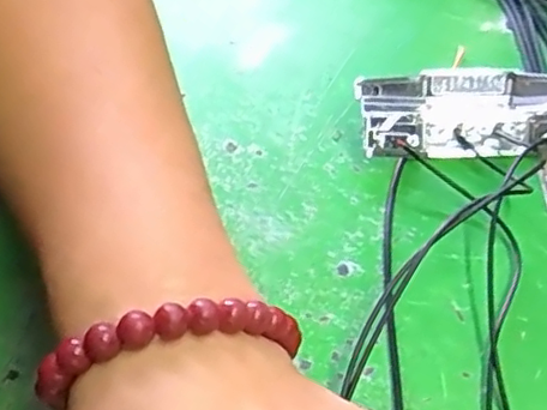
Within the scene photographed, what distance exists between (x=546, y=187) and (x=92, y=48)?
178 millimetres

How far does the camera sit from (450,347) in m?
0.241

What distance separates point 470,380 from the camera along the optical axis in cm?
23.3

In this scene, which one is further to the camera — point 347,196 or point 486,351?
point 347,196

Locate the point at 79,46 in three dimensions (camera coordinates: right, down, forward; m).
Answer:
(-0.057, -0.047, 0.217)

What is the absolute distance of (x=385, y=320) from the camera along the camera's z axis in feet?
0.798

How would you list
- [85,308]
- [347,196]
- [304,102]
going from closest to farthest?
[85,308]
[347,196]
[304,102]

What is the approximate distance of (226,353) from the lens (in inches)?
6.36

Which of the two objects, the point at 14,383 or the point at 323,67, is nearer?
the point at 14,383

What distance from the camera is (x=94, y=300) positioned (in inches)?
6.49

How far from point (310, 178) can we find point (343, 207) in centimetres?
2.0

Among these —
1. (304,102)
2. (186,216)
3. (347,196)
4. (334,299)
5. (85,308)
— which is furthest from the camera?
(304,102)

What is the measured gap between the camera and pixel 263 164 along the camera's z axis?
0.296m

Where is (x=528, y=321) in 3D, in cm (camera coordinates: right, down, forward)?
(9.0, 4.1, 24.6)

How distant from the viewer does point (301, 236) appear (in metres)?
0.272

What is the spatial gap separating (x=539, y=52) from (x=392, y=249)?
140 millimetres

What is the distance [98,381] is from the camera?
15.6cm

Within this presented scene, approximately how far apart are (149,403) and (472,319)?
0.448ft

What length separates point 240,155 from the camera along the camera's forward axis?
11.83 inches

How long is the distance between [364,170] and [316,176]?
20 millimetres

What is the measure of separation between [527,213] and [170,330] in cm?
17.2

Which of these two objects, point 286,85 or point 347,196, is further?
point 286,85

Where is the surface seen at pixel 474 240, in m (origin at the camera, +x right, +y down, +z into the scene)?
(0.077, 0.014, 0.269)
